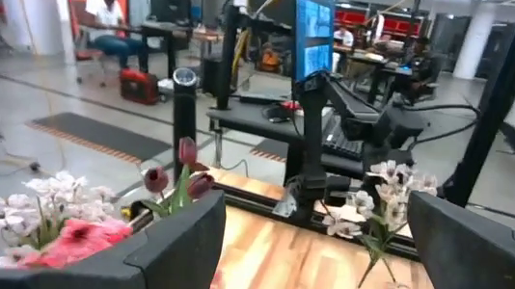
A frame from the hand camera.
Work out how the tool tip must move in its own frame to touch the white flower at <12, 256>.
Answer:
0.330 m left / 0.182 m down / 0.194 m forward
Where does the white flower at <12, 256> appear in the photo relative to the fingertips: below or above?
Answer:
below
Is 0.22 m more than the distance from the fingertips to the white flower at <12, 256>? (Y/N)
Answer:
N
